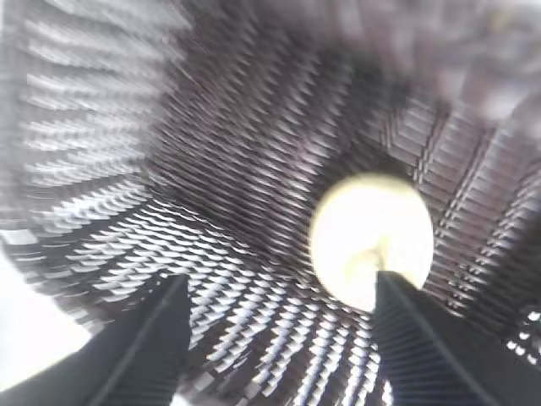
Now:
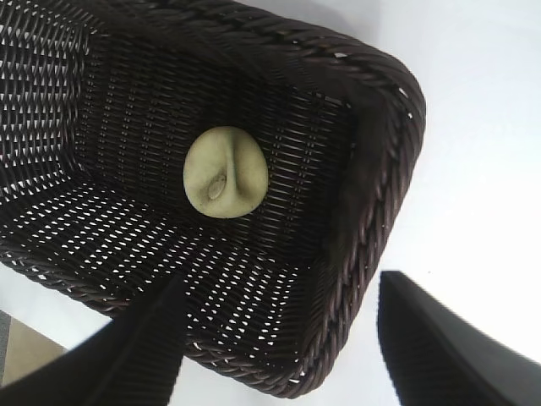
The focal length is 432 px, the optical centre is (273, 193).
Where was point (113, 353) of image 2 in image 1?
on the gripper
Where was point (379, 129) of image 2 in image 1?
out of view
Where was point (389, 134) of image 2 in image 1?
out of view
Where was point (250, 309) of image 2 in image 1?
out of view
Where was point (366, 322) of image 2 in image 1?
out of view
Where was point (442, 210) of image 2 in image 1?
out of view
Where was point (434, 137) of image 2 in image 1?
out of view
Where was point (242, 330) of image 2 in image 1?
out of view
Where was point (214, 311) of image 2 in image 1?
out of view
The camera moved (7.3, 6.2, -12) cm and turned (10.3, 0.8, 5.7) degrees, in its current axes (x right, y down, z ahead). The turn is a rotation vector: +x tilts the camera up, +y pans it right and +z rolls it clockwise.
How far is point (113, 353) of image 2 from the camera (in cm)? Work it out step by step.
Match in image 1: it moves with the camera, so can't triangulate
Depth by eye ≈ 8.0 cm
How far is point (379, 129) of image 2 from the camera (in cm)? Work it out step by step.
Match in image 1: out of view, so can't triangulate
Depth by eye ≈ 20.6 cm
